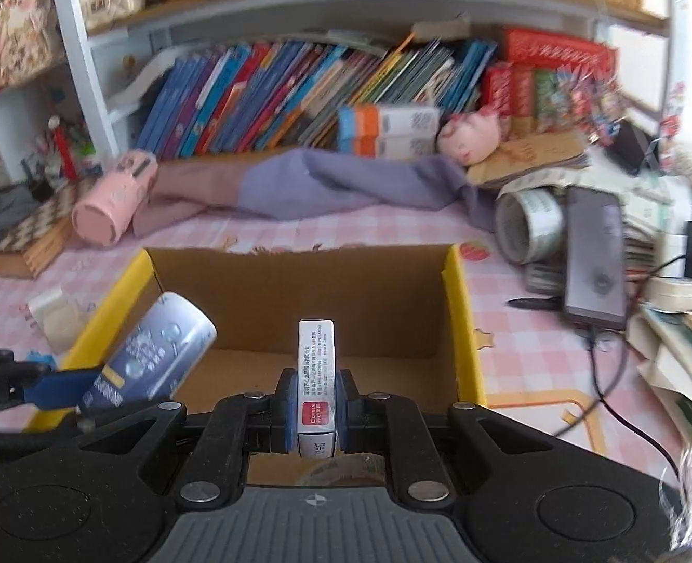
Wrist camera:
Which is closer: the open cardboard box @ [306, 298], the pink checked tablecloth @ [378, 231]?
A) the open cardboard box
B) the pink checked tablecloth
A
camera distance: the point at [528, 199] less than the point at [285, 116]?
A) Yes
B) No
A
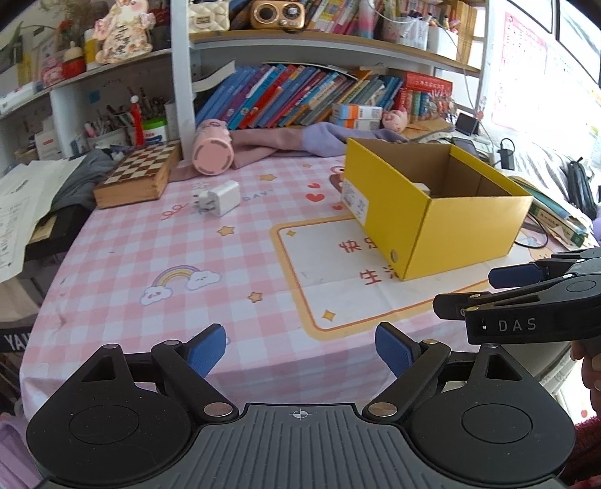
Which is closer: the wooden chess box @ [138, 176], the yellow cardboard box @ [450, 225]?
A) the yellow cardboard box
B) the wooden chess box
A
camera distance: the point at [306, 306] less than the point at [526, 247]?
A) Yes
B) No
A
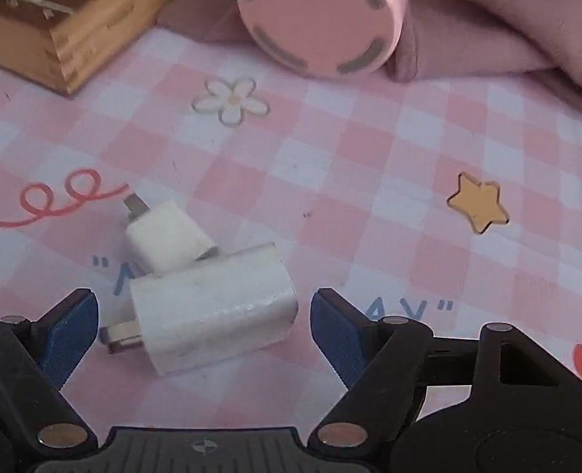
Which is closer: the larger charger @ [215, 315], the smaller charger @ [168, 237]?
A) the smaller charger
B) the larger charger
B
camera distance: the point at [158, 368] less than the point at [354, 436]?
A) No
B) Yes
A
